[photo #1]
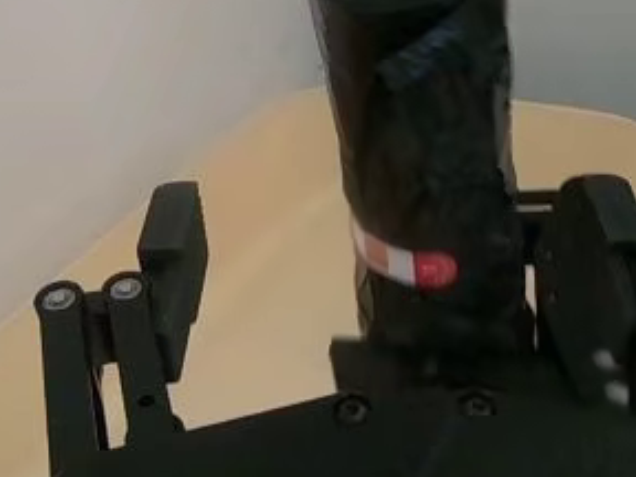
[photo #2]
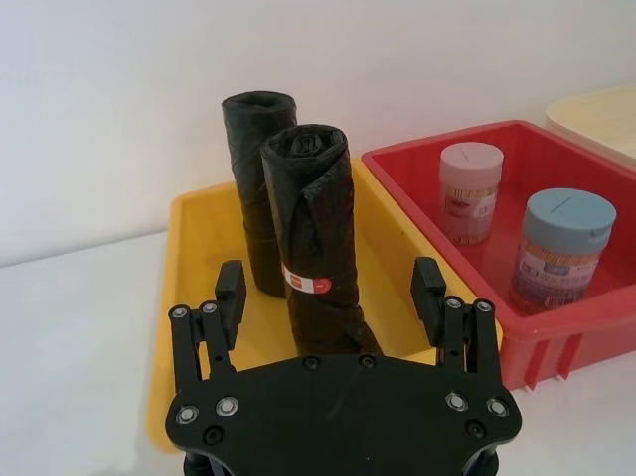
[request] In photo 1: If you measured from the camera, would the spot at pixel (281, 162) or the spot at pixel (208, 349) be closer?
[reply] The spot at pixel (208, 349).
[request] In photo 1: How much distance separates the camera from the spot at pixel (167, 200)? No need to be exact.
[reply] 17 cm.
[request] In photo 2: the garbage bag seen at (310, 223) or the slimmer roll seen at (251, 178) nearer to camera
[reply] The garbage bag.
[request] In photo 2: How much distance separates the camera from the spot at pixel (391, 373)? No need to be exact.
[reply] 11 cm.
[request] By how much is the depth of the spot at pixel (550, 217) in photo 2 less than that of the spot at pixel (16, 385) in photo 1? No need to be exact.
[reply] 20 cm.
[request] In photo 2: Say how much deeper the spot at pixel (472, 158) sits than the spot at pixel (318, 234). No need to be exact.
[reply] 15 cm.
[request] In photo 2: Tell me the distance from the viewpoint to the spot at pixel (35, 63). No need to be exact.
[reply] 33 cm.
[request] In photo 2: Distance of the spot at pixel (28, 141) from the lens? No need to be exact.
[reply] 37 cm.
